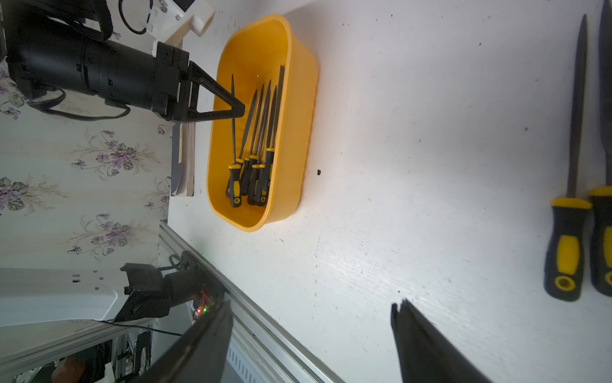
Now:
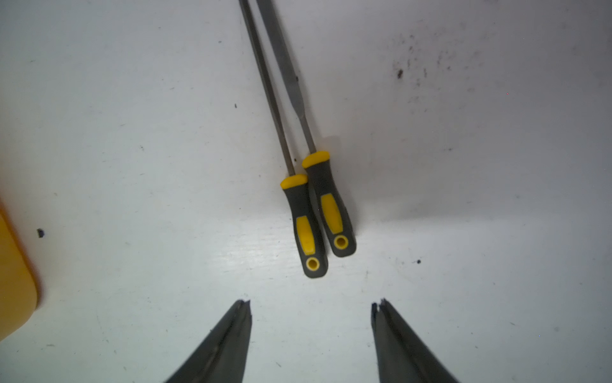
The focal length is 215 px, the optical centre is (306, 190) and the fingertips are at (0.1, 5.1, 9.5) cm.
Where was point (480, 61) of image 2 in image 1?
out of view
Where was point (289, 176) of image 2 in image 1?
[567, 197]
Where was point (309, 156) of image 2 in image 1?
[604, 187]
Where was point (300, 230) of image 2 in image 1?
[562, 247]
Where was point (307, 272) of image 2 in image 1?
[550, 288]
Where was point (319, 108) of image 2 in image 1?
out of view
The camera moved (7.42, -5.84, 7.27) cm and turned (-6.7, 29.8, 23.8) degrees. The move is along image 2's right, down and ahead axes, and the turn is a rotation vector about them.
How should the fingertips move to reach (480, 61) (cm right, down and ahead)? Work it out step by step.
Same point in image 1: out of view, so can't triangulate
Depth by eye ≈ 10.7 cm
Right of the camera ≈ 8.7 cm
Down from the camera ≈ -6.0 cm
Offset = (right, down, depth) − fingertips = (8.7, -6.0, 10.7) − (0.1, 5.1, 9.5) = (8.6, -11.1, 1.2) cm
Between the fingers? no
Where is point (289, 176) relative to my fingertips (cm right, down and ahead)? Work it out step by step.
Same point in image 1: (567, 197)
Lens distortion: small
Without the rotation = (567, 197) rotated by (6.7, -29.8, -23.8) degrees = (376, 118)
Shift in x = 376 − 289 = 87 px
Pixels from centre = 376 − 306 = 70 px
Depth = (focal length × move right − pixels from centre × move ahead) / shift = (215 × 7.42 − 70 × 7.27) / 87 = (1595.3 − 508.9) / 87 = 1086.4 / 87 = 12.5 cm
Right of the camera = (x − centre x) × depth / focal length = (289 − 306) × 12.5 / 215 = -1.0 cm
Down from the camera = (y − centre y) × depth / focal length = (176 − 190) × 12.5 / 215 = -0.8 cm
Offset = (right, down, depth) − fingertips = (-1.0, -0.8, 12.5) − (0.1, 5.1, 9.5) = (-1.1, -5.9, 3.0) cm
Between the fingers? no
